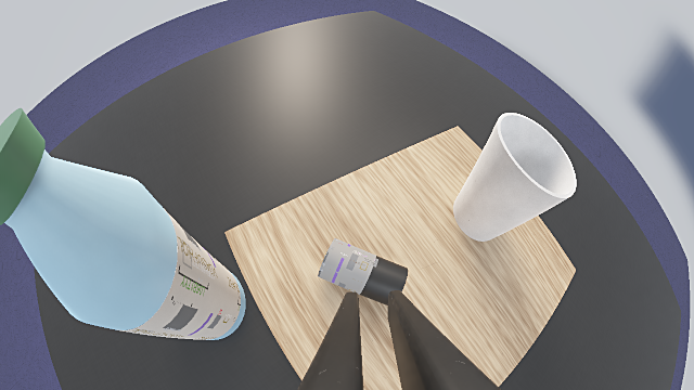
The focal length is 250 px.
[INFO] the spot at (144, 151) vs the bottle at (111, 245) farther: spot at (144, 151)
[INFO] the spot at (270, 143) vs the battery at (362, 272) farther: spot at (270, 143)
[INFO] the spot at (298, 229) vs the cup at (505, 183) farther: spot at (298, 229)
[INFO] the spot at (378, 239) vs the spot at (294, 142) farther: spot at (294, 142)
